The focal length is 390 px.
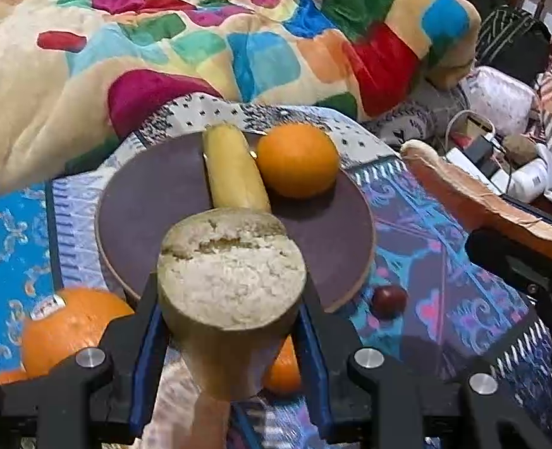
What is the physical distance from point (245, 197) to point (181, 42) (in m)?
0.42

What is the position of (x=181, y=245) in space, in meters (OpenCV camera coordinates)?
(-0.022, 0.005, 0.089)

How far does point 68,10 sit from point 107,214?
0.61 metres

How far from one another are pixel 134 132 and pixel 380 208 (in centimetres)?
29.5

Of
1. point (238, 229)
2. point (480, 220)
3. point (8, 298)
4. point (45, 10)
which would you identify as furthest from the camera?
point (45, 10)

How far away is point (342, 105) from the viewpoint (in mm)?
598

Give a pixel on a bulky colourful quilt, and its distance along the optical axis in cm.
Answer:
(104,50), 43.7 cm

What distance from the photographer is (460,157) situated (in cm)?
68.6

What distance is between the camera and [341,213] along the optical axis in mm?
294

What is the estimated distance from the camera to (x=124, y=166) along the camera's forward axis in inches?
11.25

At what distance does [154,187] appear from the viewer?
28.5cm

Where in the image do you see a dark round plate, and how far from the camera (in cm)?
(154, 209), 27.4 cm

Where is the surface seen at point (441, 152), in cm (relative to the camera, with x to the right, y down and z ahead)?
(36.3, -14.7, 78.4)

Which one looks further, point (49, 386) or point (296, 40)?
point (296, 40)

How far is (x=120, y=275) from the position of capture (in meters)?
0.21

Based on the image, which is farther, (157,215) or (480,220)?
(157,215)

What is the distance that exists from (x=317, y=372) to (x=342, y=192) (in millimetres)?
236

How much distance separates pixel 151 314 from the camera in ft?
0.32

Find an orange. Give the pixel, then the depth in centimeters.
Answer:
(296, 161), 27.7 centimeters

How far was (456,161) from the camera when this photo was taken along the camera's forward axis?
26.82 inches

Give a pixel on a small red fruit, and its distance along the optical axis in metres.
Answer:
[388, 300], 0.246 metres
